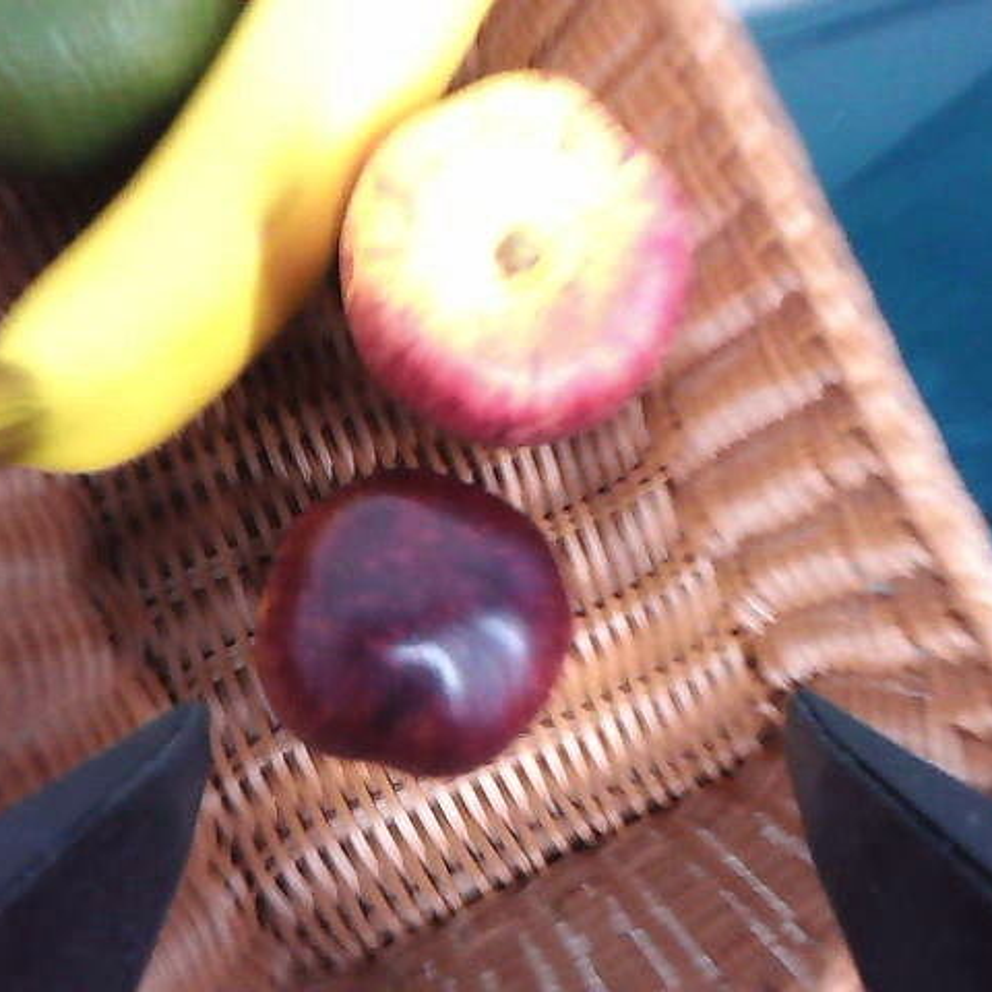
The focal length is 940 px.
| the glossy dark maroon plum at (414, 621) breadth | 57 millimeters |
| Distance (the glossy dark maroon plum at (414, 621), the yellow banana at (184, 238)) | 87 millimeters |
